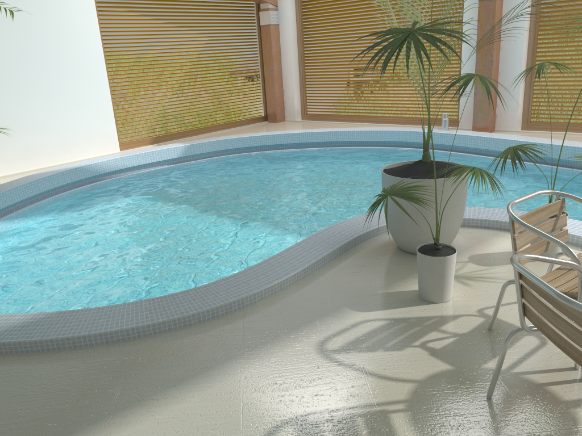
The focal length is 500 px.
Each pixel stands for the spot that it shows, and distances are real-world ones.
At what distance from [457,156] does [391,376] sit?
660cm

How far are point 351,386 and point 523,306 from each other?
89 centimetres

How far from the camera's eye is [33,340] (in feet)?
9.59

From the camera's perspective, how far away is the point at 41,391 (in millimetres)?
2587

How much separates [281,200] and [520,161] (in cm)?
351

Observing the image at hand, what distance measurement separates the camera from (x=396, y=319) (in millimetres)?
3048

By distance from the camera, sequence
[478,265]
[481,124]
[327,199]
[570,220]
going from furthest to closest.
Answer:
[481,124]
[327,199]
[570,220]
[478,265]

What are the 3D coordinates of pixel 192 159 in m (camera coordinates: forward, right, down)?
(9.50, -1.86, -1.10)

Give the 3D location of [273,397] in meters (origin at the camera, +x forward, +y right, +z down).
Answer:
(2.43, -0.08, 0.86)

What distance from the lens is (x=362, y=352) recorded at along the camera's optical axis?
2.74m

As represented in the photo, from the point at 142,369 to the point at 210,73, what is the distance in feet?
31.0

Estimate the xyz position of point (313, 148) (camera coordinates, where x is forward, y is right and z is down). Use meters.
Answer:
(9.91, 0.44, -1.37)

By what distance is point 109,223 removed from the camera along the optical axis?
6080mm

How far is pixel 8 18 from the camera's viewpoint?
24.8ft

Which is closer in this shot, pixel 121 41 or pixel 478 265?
pixel 478 265

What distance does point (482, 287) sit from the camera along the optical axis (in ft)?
11.1

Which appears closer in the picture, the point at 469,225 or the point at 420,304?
the point at 420,304

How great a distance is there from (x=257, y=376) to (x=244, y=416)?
31 centimetres

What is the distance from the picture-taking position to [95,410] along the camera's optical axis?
2.42m

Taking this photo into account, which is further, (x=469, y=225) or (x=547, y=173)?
(x=547, y=173)

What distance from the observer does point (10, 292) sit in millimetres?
4377

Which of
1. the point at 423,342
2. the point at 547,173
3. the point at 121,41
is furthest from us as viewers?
the point at 121,41

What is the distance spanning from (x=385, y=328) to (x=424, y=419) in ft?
2.54
